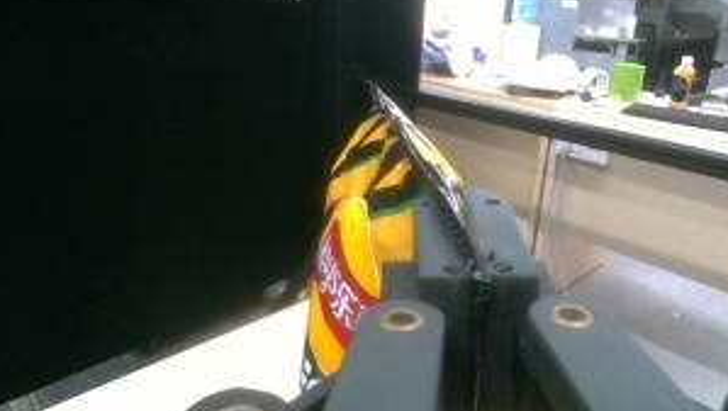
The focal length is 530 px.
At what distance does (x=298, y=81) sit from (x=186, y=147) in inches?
13.92

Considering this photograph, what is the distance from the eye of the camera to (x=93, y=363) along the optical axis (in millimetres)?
1379

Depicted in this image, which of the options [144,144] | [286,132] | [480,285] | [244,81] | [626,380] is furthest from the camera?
[286,132]

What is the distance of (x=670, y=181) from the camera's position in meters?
1.424

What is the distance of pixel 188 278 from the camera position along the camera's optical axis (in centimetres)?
146.5

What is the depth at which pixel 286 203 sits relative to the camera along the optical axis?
158.6 cm

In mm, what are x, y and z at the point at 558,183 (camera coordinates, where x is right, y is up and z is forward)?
(639, 71, 1685)

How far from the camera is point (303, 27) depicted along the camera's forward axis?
1430 millimetres

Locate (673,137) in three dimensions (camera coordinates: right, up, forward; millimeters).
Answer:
(621, 137, 1009)

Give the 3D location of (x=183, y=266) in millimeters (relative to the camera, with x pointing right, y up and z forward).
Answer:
(-472, -161, 1445)

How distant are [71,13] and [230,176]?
0.515 meters

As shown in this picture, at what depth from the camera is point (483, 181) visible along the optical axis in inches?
74.85

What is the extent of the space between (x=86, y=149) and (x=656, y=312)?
1.875 meters

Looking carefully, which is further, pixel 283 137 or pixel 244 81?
pixel 283 137

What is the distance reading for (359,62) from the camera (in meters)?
1.475

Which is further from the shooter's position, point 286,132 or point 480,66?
point 480,66

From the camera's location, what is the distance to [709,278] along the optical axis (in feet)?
4.637

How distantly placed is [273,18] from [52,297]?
0.844 m

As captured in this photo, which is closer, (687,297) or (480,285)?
(480,285)

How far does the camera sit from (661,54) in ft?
16.221

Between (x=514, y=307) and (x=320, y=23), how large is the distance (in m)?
1.457

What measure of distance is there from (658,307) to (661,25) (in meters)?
4.082

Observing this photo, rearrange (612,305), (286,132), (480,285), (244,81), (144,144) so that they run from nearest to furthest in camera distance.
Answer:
(480,285)
(144,144)
(244,81)
(286,132)
(612,305)
